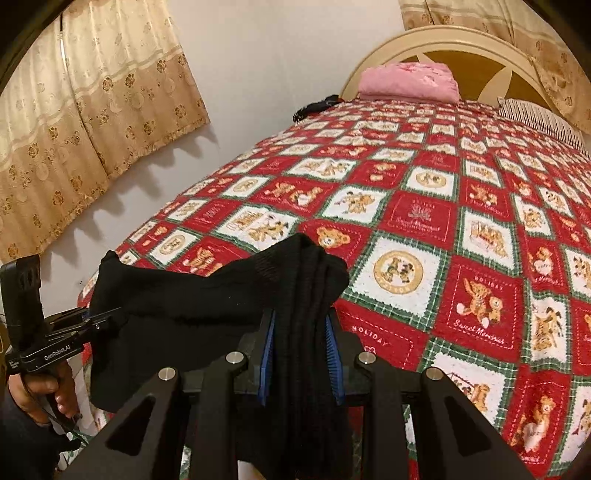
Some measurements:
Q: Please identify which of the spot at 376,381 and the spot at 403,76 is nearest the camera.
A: The spot at 376,381
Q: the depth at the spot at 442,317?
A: Approximately 6.3 inches
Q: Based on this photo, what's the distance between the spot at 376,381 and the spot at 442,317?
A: Approximately 5.7 inches
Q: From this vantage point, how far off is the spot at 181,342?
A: Approximately 5.8 inches
